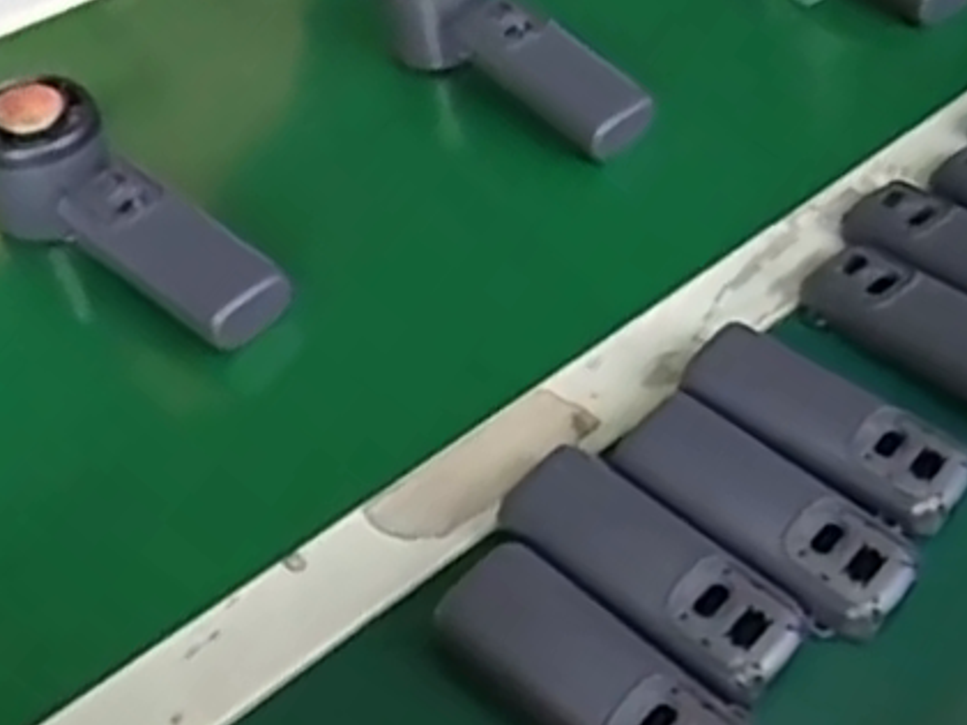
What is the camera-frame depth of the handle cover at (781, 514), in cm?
46.9
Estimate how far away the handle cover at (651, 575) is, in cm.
45.4
